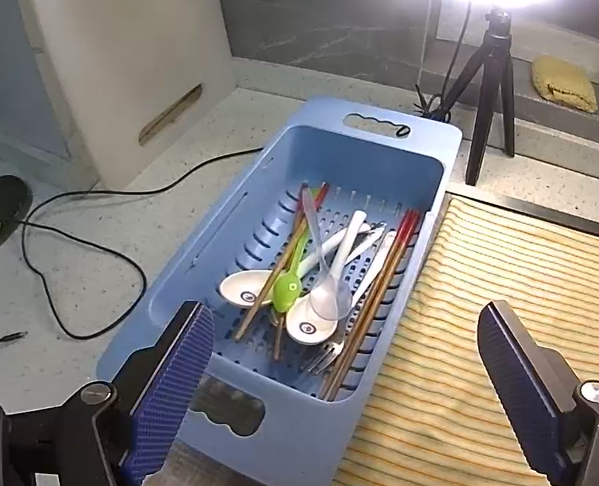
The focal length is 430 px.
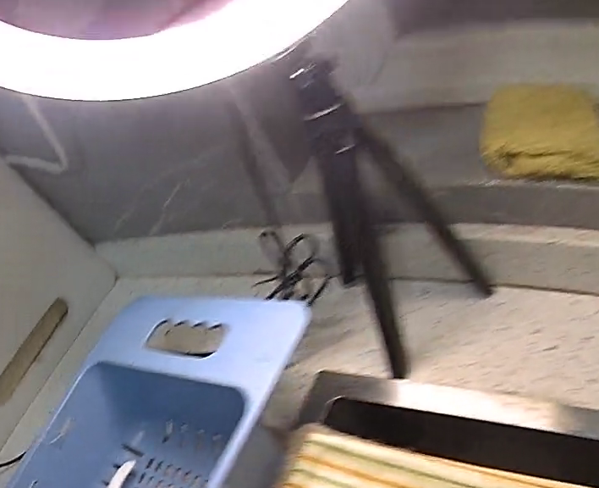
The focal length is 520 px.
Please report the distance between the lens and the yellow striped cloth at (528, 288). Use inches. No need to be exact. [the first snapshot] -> approximately 14 in
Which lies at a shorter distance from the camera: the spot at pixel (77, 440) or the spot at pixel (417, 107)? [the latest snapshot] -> the spot at pixel (77, 440)
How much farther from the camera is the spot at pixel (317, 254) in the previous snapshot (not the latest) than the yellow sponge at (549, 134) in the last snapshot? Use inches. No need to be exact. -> 4 in
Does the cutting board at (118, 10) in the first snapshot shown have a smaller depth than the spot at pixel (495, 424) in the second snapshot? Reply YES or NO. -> NO
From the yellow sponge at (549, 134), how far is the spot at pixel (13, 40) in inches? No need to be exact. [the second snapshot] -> approximately 12 in
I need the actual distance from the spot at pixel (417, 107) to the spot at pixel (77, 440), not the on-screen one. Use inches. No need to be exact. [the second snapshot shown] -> approximately 15 in
